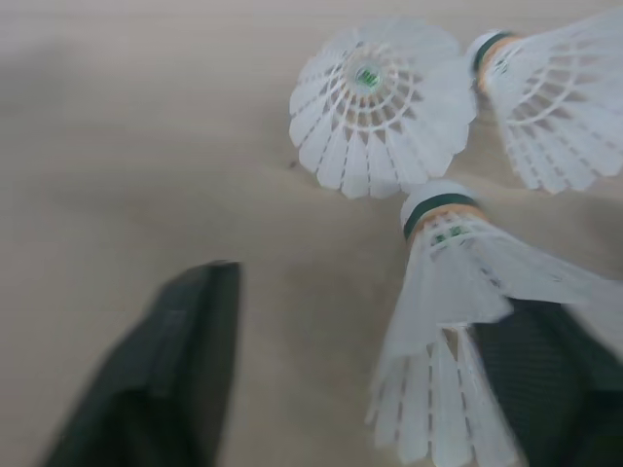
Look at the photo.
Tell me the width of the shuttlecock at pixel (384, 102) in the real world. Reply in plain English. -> About 0.071 m across.
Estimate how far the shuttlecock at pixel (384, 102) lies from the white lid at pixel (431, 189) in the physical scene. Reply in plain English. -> The distance is about 0.045 m.
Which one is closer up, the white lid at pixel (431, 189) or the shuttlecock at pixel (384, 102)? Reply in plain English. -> It's the white lid.
